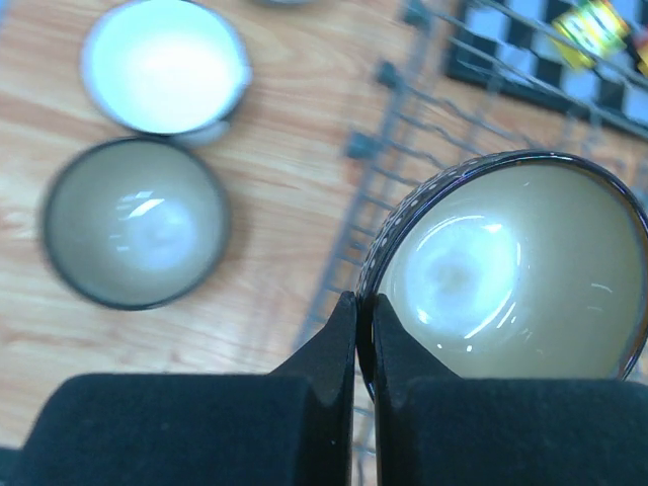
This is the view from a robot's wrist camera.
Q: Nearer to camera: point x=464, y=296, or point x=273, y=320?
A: Closer: point x=464, y=296
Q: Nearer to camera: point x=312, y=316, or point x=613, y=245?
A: Closer: point x=613, y=245
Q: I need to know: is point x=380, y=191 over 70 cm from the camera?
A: no
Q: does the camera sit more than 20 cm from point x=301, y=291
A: yes
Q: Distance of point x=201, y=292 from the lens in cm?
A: It's about 37.7 cm away.
